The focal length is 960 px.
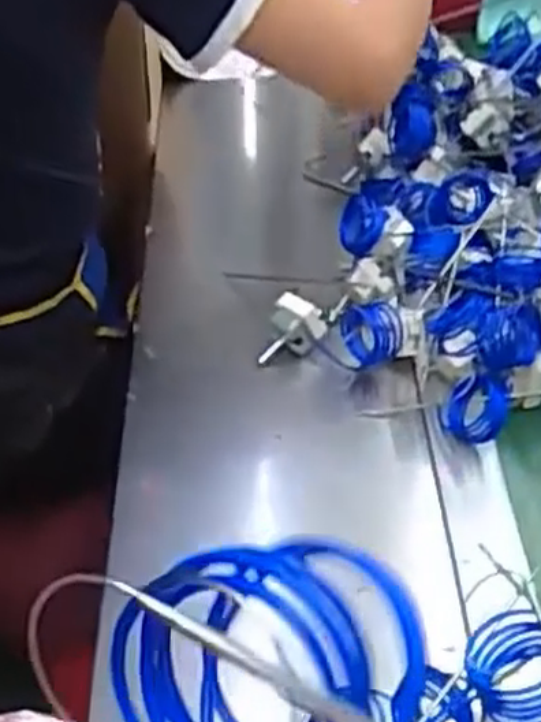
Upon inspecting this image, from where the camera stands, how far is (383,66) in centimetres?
84.0

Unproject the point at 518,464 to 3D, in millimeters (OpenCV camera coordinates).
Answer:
(187, 79, 722)

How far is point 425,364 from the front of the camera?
0.729 meters

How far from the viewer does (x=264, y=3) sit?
31.78 inches

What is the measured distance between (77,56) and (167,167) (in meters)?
0.497

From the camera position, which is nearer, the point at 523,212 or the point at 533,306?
the point at 533,306

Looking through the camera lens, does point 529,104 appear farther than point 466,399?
Yes

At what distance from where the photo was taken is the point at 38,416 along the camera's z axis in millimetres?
852

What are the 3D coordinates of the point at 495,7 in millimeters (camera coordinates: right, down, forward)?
(296, -456, 1361)

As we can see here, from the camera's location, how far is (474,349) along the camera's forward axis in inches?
27.86

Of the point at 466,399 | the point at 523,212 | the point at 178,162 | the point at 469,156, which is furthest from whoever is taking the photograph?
the point at 178,162

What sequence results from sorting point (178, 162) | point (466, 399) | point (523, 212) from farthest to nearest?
point (178, 162) → point (523, 212) → point (466, 399)

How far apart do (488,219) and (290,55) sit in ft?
0.734

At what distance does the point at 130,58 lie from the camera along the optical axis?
85.2 centimetres

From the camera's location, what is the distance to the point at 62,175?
0.746m

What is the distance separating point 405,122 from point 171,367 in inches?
13.13

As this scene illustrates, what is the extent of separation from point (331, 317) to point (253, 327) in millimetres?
60

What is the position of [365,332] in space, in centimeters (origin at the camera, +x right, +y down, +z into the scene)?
(7.1, -1.8, 73.1)

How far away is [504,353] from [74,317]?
376mm

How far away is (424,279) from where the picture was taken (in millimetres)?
802

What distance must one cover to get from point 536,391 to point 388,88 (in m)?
0.317

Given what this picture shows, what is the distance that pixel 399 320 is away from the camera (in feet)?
2.376
